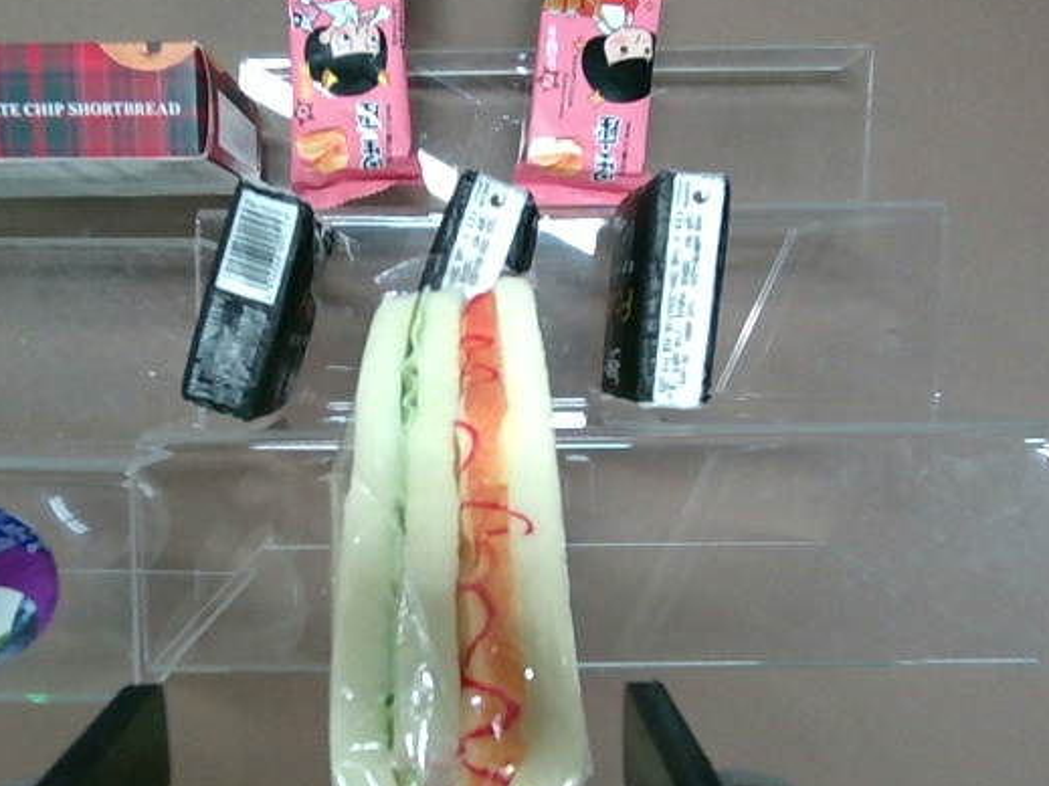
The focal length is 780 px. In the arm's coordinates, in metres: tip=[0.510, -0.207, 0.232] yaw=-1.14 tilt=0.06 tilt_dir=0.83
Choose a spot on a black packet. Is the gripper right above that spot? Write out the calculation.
Black packet: at (674, 221)
Where the gripper would land: (402, 690)
Gap right in the picture ≈ 0.078 m
Gap up in the picture ≈ 0.108 m
Picture right, in the arm's axes = (cos(yaw), sin(yaw)) = (cos(-1.14), sin(-1.14)) = (0.418, -0.909)
Picture up, in the arm's axes = (-sin(yaw), cos(yaw)) = (0.909, 0.418)
Move = gap right * picture right + gap up * picture up = 0.078 * (0.418, -0.909) + 0.108 * (0.909, 0.418) = (0.131, -0.026) m
Goal = tip + move = (0.510, -0.207) + (0.131, -0.026) = (0.641, -0.233) m
Distance to move = sqrt(0.131^2 + (-0.026)^2) = 0.134 m
Lined up (within 0.02 m)? 0.134 >= 0.02, so no
